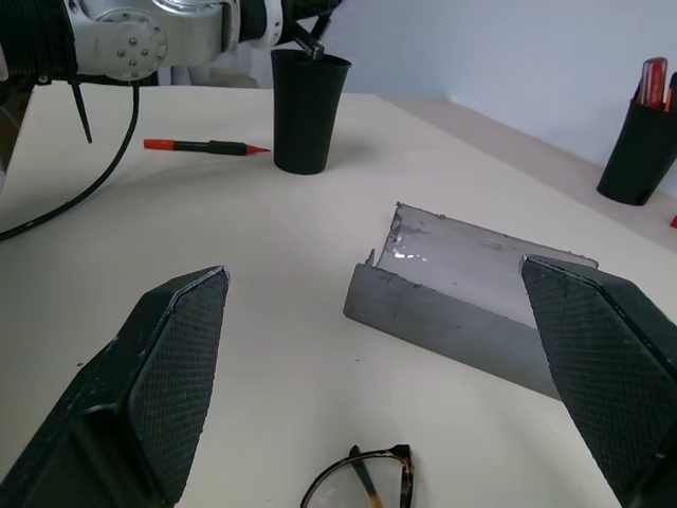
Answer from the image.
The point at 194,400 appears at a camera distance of 7.6 centimetres.
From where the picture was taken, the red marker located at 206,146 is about 46.4 centimetres away.
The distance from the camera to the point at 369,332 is 26.0 centimetres.
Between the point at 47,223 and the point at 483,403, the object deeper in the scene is the point at 47,223.
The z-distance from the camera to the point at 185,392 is 7.2 centimetres.
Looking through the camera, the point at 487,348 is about 24.0 centimetres away.
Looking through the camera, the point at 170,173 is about 40.8 centimetres away.
